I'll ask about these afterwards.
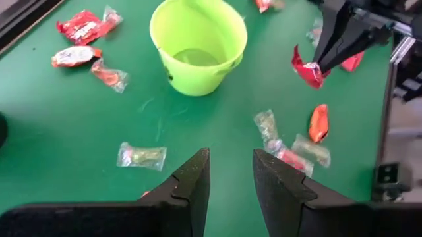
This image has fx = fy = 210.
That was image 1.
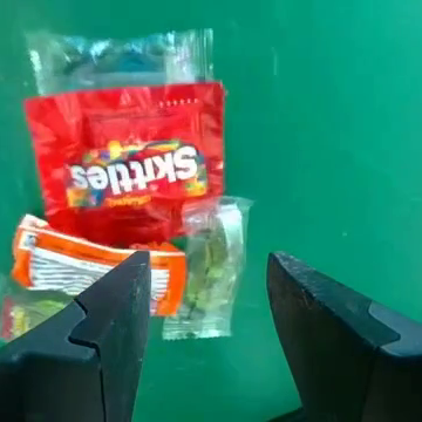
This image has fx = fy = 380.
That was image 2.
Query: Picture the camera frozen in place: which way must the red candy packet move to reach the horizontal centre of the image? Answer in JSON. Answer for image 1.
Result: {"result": "left"}
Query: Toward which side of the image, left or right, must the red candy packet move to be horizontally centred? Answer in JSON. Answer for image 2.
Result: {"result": "right"}
